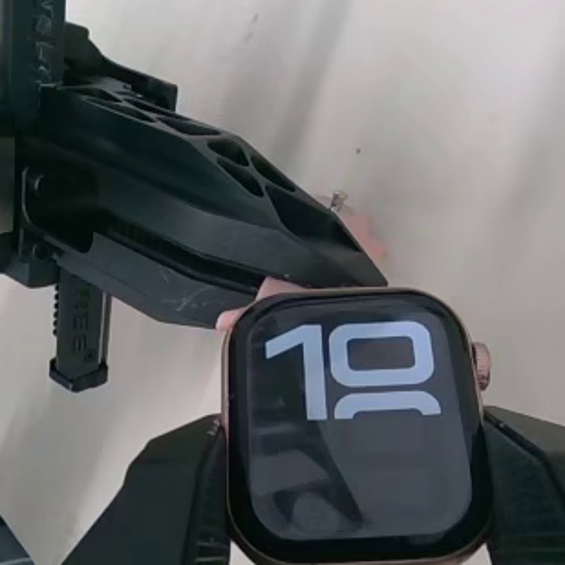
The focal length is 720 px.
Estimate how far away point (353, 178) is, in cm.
21.0
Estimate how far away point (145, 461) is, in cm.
8.5
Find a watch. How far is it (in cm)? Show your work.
Position in the image: (353, 397)
Opposite edges: (227, 439), (482, 424)
Size in the image = sqrt((482 - 227)**2 + (439 - 424)**2) = 255 px
Real size ~ 3.4 cm
Depth = focal length * real size / size in the image = 720 * 3.4 / 255 = 9.6 cm
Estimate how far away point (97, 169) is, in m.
0.124
